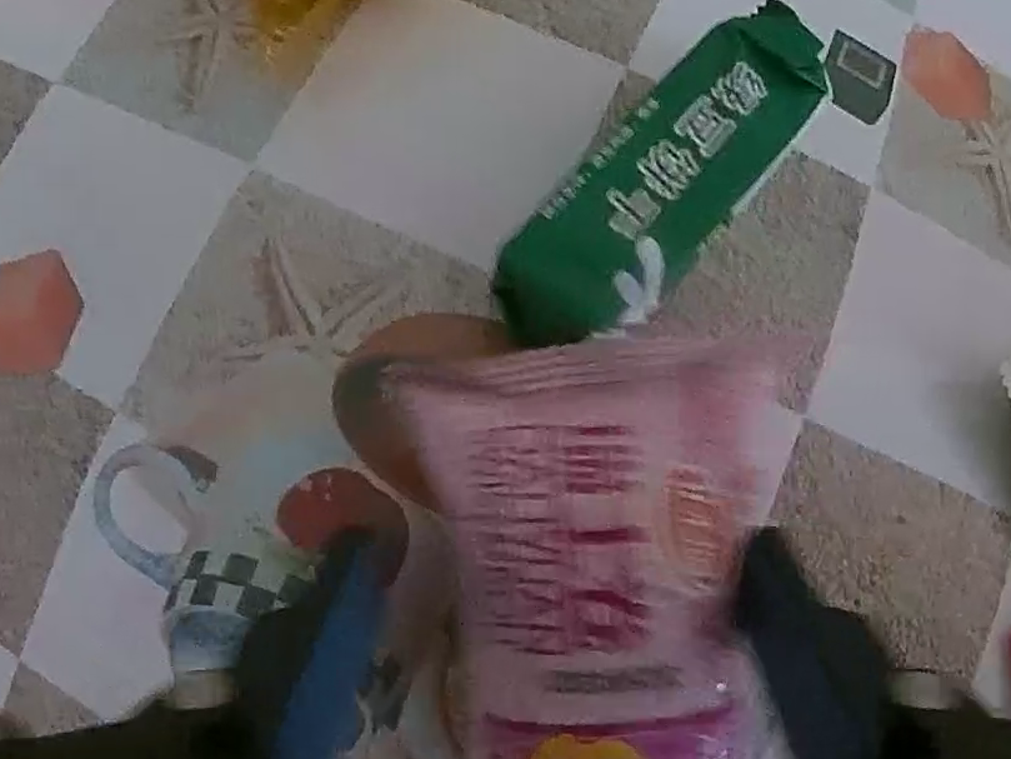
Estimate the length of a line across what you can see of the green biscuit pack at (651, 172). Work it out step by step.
Physical size ≈ 2.4 cm
Endpoints: (607, 132), (715, 231)
Size in the image = √((715 - 607)² + (231 - 132)²) = 147 px
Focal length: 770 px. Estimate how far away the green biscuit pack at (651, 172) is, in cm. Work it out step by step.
Depth = focal length · physical size / size in the image = 770 · 2.4 / 147 = 12.6 cm
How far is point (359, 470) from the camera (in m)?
0.146
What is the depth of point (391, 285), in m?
0.155
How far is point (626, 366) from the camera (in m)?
0.114
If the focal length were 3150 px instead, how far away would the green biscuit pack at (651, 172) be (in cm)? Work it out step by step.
Depth = focal length · physical size / size in the image = 3150 · 2.4 / 147 = 51.4 cm
